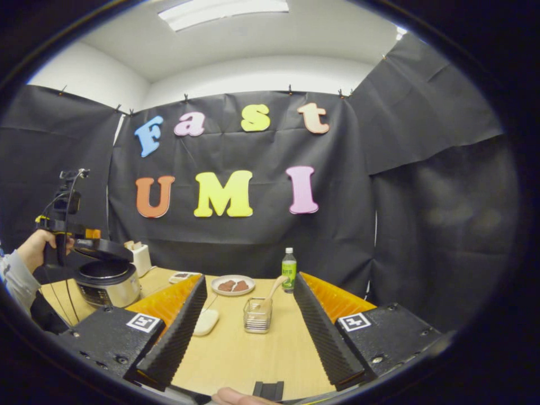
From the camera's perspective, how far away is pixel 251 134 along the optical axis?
108.6 cm

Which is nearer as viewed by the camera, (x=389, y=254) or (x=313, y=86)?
(x=389, y=254)

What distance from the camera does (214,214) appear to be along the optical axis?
1.04 metres

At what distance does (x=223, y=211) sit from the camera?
103.4cm

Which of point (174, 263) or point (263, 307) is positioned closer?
point (263, 307)

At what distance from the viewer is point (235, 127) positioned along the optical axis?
3.597 feet

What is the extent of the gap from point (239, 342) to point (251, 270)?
63.7 centimetres

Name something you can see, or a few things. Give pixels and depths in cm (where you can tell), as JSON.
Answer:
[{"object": "green bottle", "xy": [288, 270], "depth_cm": 70.7}, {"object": "light wooden table", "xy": [247, 351]}, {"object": "spoon", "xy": [274, 288], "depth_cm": 50.1}, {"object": "rice cooker", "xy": [108, 283], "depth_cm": 32.5}, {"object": "clear holder", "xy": [257, 315]}]

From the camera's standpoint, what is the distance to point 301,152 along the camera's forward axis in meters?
1.06

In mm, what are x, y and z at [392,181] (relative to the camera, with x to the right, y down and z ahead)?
(663, -130, 800)

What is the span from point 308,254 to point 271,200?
413 mm

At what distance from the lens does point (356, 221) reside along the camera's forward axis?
0.97 metres

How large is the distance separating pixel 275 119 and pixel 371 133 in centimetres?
63.7

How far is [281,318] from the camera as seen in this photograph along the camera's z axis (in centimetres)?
49.0

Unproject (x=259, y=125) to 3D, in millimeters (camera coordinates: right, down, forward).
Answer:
(-56, -583, 1095)

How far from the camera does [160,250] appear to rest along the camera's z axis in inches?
38.17

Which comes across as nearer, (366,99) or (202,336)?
(202,336)

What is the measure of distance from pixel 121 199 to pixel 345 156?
1550mm
